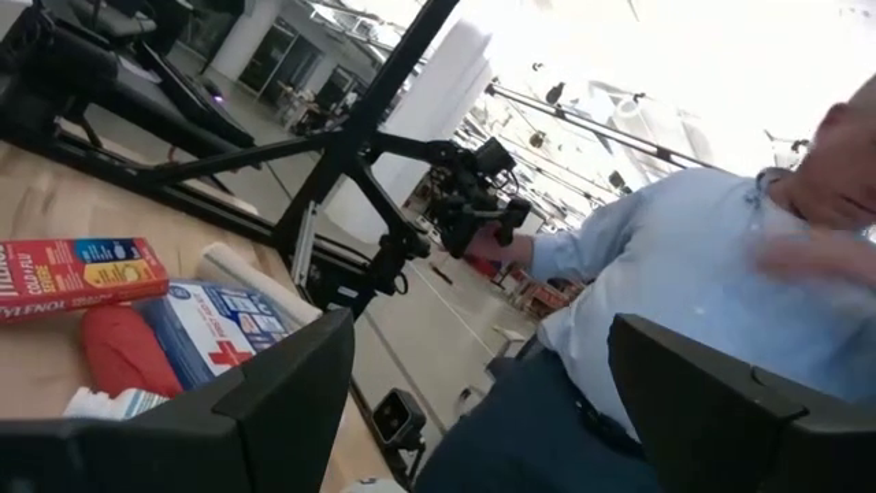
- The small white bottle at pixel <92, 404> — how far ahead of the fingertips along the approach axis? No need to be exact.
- 120 millimetres or so.
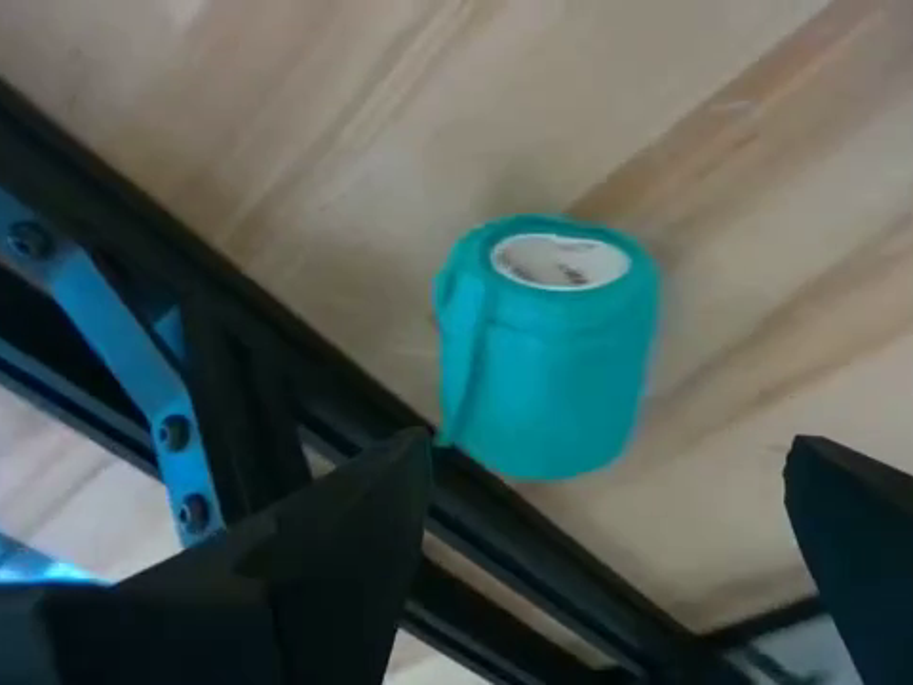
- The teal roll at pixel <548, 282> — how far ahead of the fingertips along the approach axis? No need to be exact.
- 46 millimetres or so.
